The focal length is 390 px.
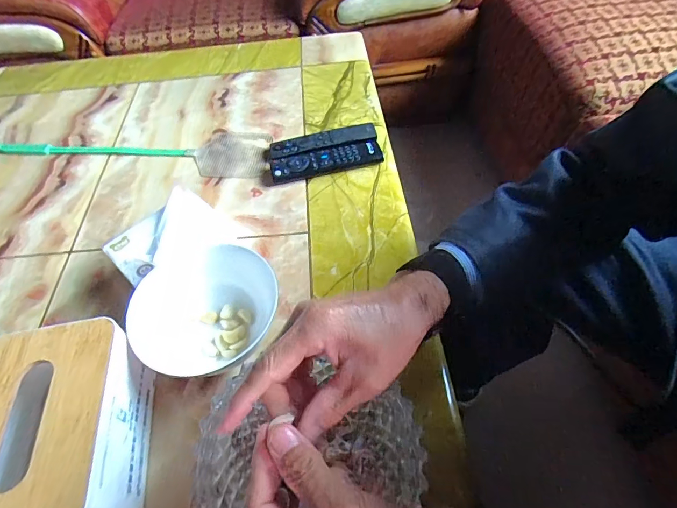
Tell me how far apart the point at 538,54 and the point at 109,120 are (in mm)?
946

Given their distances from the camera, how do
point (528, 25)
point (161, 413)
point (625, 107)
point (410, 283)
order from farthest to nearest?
point (528, 25), point (625, 107), point (161, 413), point (410, 283)

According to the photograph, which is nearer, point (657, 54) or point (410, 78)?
point (657, 54)

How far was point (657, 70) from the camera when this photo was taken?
811 mm

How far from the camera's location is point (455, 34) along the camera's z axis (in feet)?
3.863

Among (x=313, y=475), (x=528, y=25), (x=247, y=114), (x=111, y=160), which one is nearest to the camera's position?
(x=313, y=475)

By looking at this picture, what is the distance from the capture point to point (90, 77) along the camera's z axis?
774 millimetres

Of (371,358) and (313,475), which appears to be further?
(371,358)

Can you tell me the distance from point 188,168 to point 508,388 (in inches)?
21.26

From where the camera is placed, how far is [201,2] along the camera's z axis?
102.3 centimetres

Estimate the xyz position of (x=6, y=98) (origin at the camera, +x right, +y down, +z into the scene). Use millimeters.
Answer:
(-639, -299, 721)

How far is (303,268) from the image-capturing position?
0.468 meters

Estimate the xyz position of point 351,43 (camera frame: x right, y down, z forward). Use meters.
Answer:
(0.026, -0.441, 0.814)

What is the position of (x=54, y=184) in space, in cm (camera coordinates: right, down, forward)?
(-43.1, -10.5, 57.0)

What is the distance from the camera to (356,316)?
0.259 metres

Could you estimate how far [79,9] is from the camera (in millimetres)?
1008

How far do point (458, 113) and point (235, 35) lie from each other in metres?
0.708

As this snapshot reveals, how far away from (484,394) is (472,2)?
112.0 cm

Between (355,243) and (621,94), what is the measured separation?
69.1 cm

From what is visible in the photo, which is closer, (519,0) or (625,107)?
(625,107)

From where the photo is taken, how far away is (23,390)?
293 mm

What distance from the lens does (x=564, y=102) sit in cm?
81.8

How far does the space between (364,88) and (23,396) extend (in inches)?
25.65
